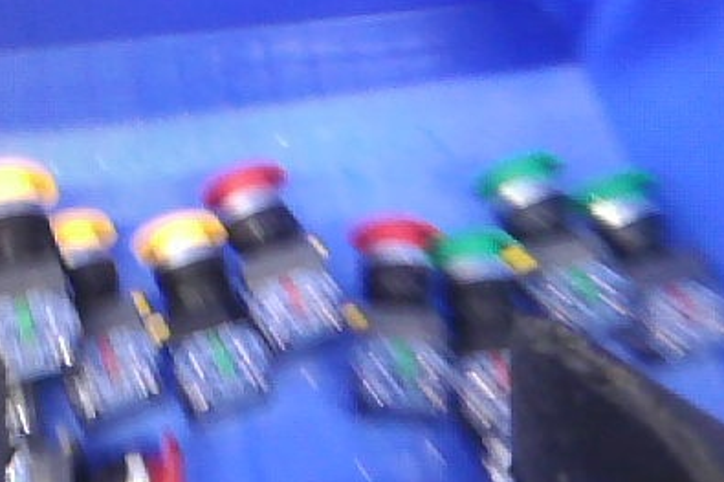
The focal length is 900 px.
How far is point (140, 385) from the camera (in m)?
0.33
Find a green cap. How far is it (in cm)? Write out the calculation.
Pixel: (536, 164)
Edge pixels: (476, 185), (558, 158)
Apparent size = sqrt((558 - 476)**2 + (185 - 158)**2) = 86 px
Real size ~ 3.5 cm
Distance = focal length * real size / apparent size = 900 * 3.5 / 86 = 36.6 cm
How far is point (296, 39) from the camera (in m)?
0.45
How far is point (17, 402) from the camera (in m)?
0.32
